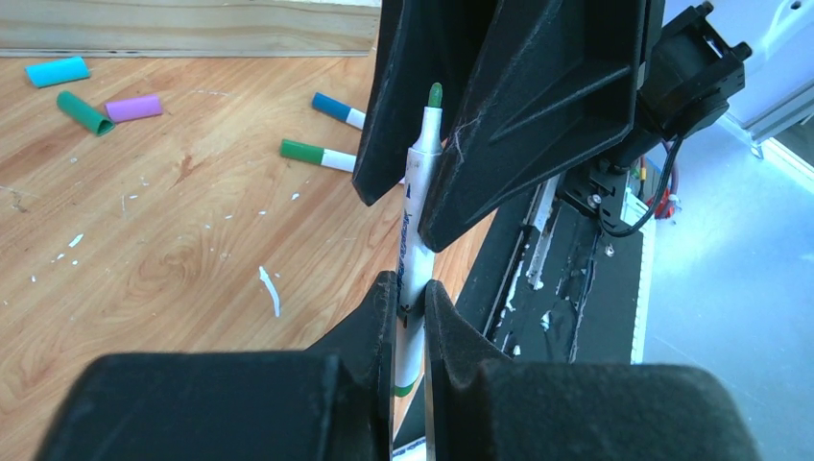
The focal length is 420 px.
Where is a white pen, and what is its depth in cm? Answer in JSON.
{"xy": [417, 256], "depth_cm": 13.4}
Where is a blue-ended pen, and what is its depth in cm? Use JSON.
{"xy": [326, 105], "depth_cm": 33.0}
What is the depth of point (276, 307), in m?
0.25
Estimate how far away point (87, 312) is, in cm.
21.2
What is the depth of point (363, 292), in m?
0.28
